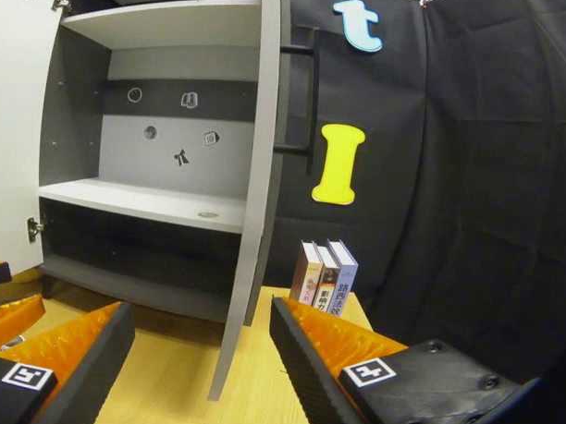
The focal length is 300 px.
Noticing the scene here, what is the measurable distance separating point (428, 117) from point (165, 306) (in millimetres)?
1146

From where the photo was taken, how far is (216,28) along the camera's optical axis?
51.6 cm

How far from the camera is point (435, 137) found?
39.94 inches

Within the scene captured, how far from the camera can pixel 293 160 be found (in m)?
1.023

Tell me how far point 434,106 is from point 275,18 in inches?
41.44

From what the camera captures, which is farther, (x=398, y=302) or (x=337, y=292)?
(x=398, y=302)

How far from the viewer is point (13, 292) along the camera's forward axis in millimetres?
489

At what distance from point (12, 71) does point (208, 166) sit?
0.534 metres

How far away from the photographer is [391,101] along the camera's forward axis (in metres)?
1.013

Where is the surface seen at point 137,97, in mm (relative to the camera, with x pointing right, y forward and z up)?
(-377, 661, 347)

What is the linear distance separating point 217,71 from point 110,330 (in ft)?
2.378

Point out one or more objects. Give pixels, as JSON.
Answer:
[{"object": "booth wall", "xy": [490, 183]}]

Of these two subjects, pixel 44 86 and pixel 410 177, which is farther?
pixel 410 177

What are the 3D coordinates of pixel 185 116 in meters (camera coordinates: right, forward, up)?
(-0.242, 0.686, 0.276)

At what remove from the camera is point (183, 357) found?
22.42 inches

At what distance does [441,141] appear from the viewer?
98.9 centimetres

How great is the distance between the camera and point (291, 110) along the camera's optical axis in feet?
3.226

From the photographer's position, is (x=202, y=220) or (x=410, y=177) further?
(x=410, y=177)
